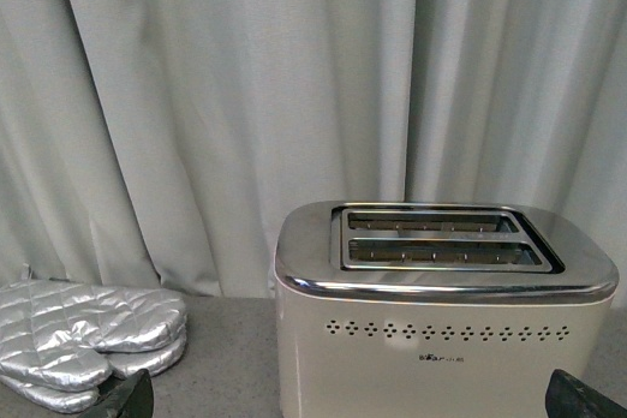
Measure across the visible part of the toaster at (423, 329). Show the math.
Real size ≈ 22.6 cm
Edge pixels: (277, 326), (597, 333)
Apparent size = sqrt((597 - 277)^2 + (333 - 326)^2) = 320 px
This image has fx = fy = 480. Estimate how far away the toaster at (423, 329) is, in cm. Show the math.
Depth = focal length * real size / apparent size = 480 * 22.6 / 320 = 33.9 cm
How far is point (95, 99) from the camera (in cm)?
51.0
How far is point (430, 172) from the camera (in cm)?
54.7
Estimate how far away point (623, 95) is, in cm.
51.0
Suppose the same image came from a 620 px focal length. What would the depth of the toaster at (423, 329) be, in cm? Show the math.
Depth = focal length * real size / apparent size = 620 * 22.6 / 320 = 43.8 cm
